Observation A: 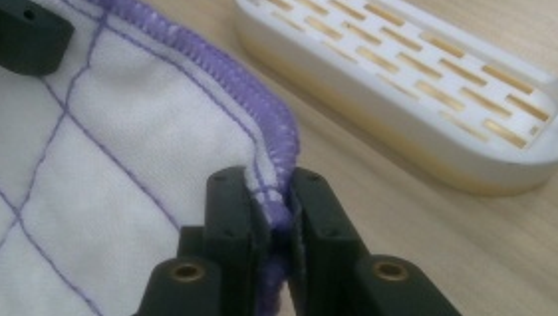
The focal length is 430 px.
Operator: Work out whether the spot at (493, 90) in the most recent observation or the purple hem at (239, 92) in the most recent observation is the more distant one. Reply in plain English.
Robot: The spot at (493, 90) in the most recent observation is the more distant one.
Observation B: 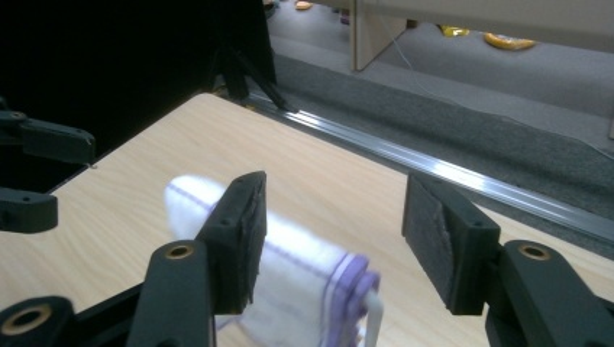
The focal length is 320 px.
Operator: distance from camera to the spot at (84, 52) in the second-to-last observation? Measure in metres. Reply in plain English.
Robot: Estimated at 0.111 metres.
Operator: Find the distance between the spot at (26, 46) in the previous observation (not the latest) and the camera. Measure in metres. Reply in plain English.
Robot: Somewhere near 0.096 metres.
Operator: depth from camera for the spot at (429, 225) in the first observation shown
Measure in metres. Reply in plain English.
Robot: It's about 0.177 metres away.
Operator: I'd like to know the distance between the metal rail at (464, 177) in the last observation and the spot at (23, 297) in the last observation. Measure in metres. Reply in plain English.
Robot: About 1.232 metres, straight-line.
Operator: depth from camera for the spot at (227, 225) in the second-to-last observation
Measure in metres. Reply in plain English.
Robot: Maybe 0.073 metres.
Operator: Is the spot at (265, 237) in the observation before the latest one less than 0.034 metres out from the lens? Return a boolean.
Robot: False
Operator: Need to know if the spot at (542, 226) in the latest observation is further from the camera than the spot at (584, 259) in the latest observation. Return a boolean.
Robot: True
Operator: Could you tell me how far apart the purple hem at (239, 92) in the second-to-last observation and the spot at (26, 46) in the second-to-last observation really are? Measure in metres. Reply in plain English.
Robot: Just about 0.052 metres.
